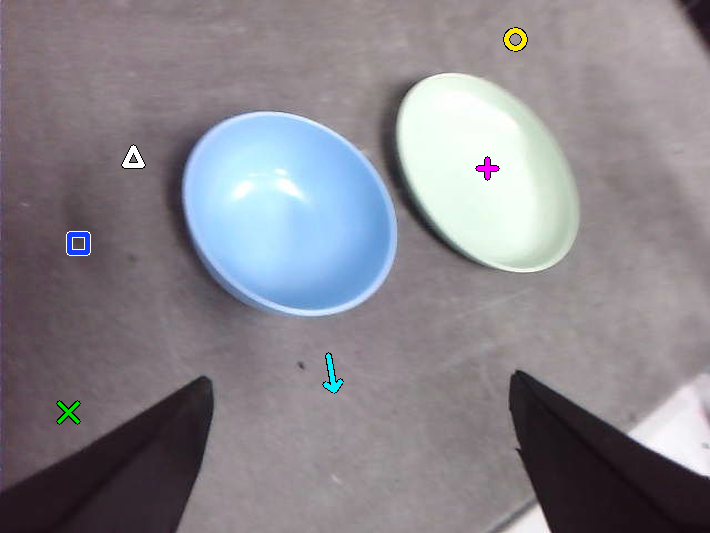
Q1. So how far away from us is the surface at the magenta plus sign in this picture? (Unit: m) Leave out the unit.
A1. 0.490

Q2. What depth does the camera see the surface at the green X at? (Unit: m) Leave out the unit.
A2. 0.265

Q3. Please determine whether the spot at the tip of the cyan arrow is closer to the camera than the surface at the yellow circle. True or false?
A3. true

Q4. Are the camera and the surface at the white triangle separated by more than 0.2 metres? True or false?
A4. true

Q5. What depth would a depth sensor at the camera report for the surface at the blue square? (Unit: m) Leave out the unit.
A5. 0.296

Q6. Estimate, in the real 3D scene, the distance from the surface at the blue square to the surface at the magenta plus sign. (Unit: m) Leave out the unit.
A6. 0.356

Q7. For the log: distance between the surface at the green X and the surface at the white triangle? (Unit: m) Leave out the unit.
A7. 0.163

